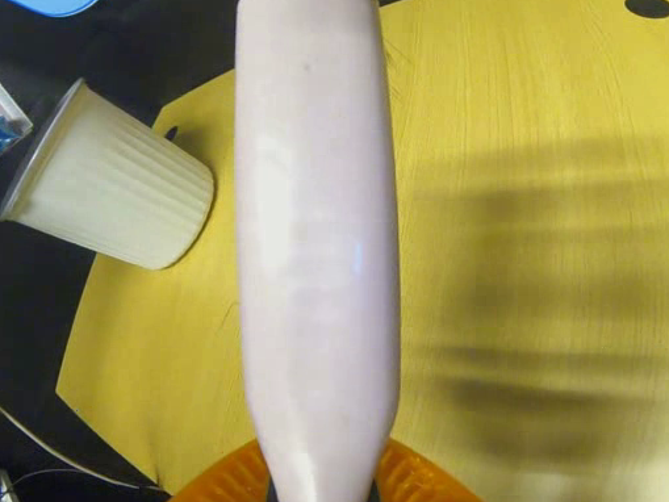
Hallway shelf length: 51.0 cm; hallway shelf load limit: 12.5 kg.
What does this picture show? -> A long, smooth, pale object is held close to the camera above a yellow wood-grain surface, with orange parts at the bottom edge and a whitish ribbed container lying on its side to the left.
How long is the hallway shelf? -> The hallway shelf is 51.0 cm long.
How much distance lies between the ribbed bin at column 112, row 180 and the spot at column 314, row 255, point to point? No need to be exact. -> Roughly 43 cm
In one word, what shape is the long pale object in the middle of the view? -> Elongated
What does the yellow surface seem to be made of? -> Wood or wood-look laminate
